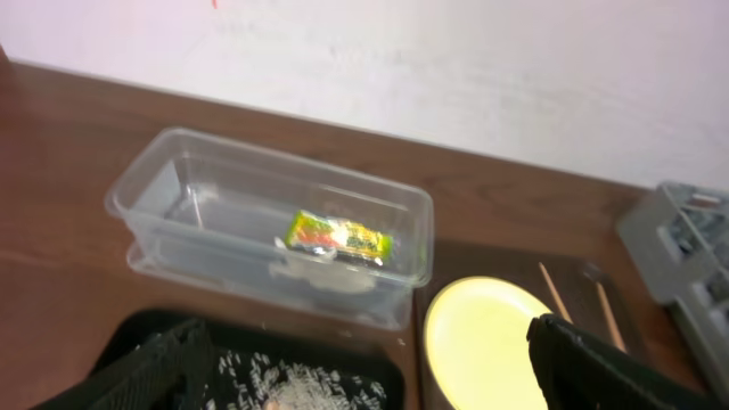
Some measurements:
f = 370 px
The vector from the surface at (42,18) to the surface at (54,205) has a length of 32.0 cm.
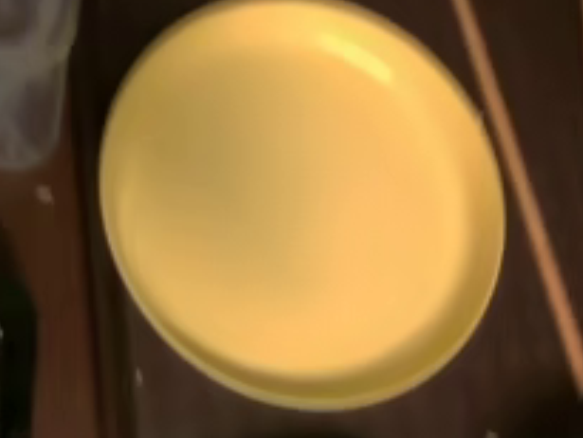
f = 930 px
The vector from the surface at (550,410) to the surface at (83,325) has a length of 21.6 cm.
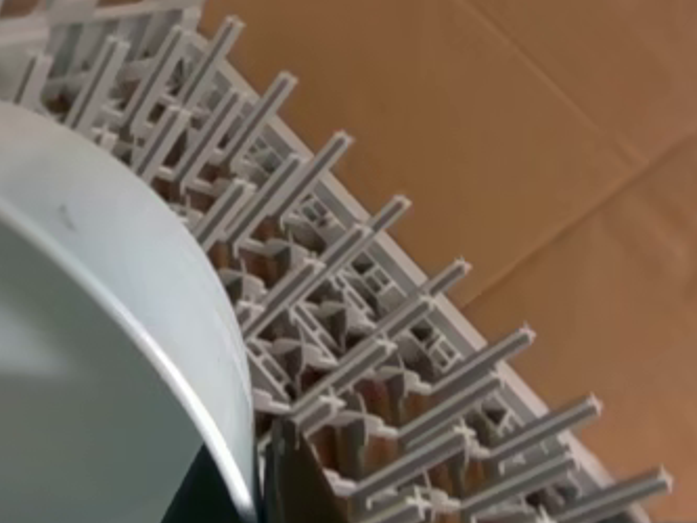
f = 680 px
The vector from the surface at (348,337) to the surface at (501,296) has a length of 14.9 cm.
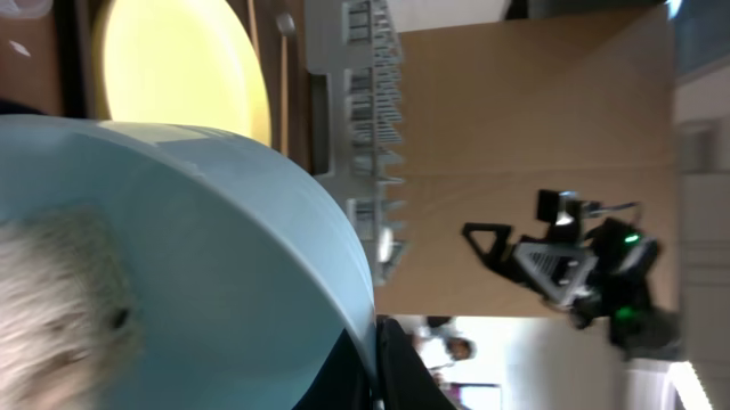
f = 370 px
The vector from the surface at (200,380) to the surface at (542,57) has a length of 105.9 cm.
